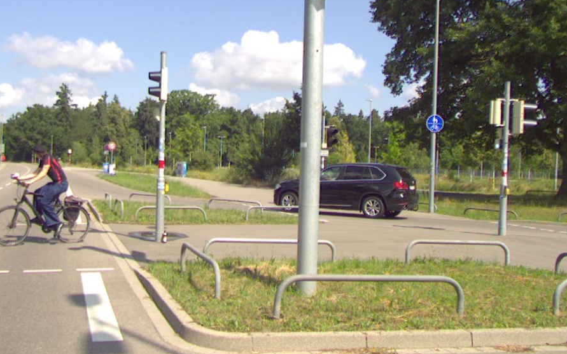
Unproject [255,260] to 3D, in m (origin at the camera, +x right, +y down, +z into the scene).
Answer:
(-0.40, 1.09, 8.64)

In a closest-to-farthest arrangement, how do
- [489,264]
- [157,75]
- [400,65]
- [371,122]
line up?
[489,264]
[157,75]
[400,65]
[371,122]

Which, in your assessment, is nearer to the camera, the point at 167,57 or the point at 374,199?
the point at 167,57

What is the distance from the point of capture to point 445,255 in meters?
11.3

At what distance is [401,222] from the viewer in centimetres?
1826

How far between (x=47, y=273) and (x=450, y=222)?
13.5m

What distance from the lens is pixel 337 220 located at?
59.3ft

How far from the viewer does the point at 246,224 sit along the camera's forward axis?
15.6 metres

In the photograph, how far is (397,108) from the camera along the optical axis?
128 feet

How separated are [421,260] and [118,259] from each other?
4560 mm

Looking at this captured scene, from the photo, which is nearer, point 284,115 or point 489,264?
point 489,264

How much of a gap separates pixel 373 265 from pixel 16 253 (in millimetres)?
5379

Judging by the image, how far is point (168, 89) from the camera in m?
11.4

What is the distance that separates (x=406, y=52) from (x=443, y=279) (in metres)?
33.5

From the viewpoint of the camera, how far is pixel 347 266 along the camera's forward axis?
8.56 m

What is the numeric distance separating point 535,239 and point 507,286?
7138 mm

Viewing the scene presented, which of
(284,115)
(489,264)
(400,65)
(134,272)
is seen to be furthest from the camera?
(284,115)

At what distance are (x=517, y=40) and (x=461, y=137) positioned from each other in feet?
50.9

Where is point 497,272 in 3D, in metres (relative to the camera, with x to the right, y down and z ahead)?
(2.77, 1.22, 8.92)

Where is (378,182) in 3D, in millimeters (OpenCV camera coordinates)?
(2891, 174, 20497)

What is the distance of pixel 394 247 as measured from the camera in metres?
11.9

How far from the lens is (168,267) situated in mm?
7939

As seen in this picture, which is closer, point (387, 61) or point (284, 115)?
point (387, 61)
